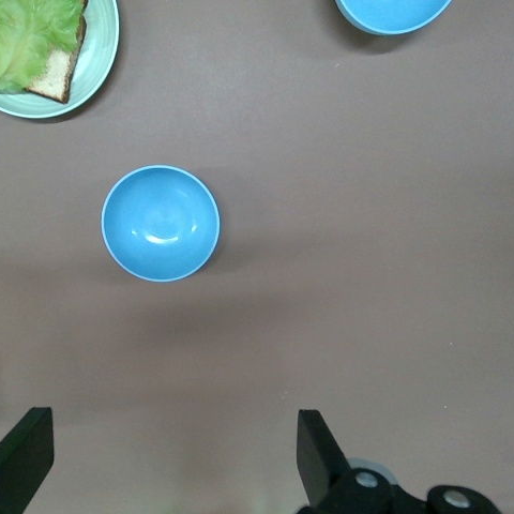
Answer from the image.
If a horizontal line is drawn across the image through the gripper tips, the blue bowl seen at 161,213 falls above it.
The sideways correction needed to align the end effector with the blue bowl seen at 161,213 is 4.2 cm to the left.
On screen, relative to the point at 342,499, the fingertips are higher.
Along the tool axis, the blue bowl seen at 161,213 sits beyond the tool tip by 35.2 cm.
